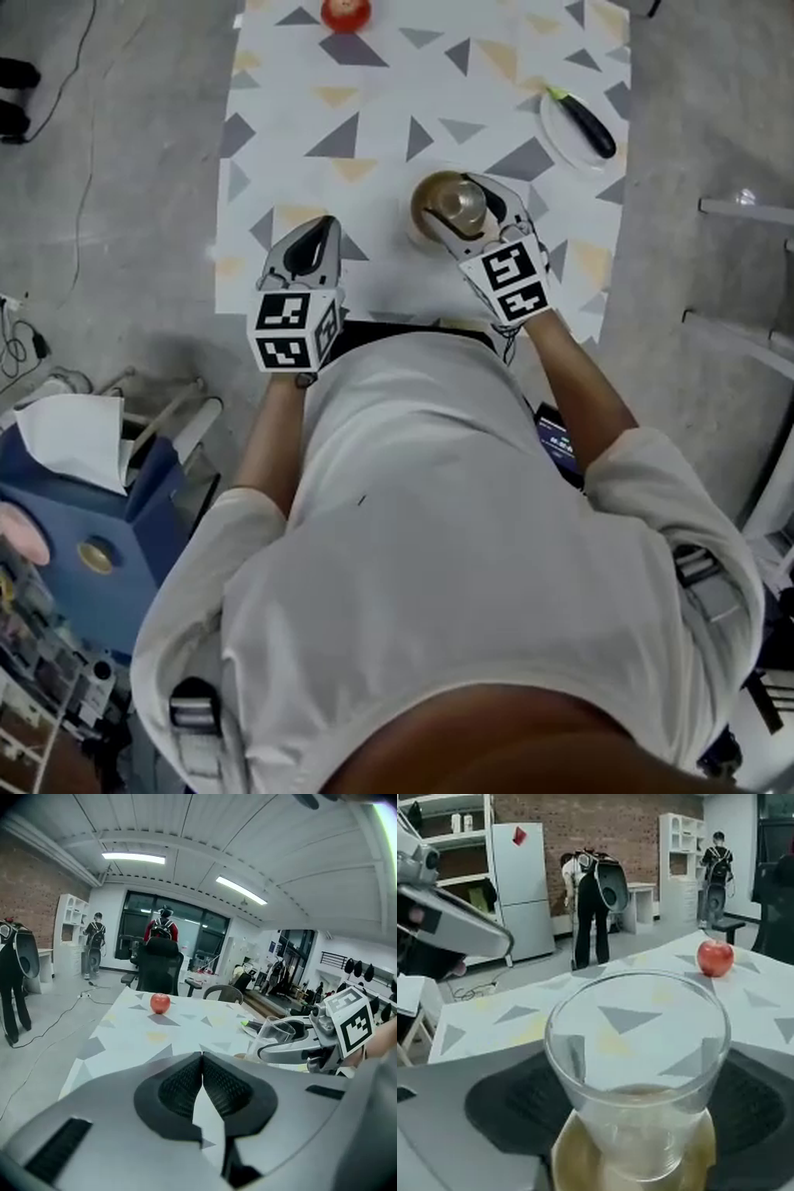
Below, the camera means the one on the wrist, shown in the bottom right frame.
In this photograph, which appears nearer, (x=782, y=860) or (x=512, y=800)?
(x=782, y=860)

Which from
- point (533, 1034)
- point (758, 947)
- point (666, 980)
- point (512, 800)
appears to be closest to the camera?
point (666, 980)

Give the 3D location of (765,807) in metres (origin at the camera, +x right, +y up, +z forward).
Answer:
(2.866, 3.115, 1.845)

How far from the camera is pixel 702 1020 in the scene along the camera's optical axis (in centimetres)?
7.7

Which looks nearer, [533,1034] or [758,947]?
[533,1034]

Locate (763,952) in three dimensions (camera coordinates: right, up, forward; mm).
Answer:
(918, 181, 897)

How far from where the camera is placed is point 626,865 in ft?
9.685

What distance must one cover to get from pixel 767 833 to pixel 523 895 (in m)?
4.089

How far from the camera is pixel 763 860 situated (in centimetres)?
236.6

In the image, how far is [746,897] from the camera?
109.93 inches

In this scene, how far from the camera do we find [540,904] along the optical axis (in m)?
2.205

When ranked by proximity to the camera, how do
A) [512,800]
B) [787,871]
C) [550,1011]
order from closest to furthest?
[550,1011]
[787,871]
[512,800]

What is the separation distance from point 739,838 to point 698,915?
1.693 m

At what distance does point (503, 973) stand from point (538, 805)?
223.7 centimetres

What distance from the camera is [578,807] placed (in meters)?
2.251

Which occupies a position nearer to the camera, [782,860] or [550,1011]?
[550,1011]

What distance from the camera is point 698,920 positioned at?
325.6 cm

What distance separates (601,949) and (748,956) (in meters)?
1.677

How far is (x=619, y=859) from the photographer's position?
2.858m

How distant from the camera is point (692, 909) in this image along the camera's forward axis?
307.2 centimetres

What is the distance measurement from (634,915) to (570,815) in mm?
1773

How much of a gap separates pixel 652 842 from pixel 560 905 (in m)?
1.964

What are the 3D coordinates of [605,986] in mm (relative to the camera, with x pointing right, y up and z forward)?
(4, 3, 90)
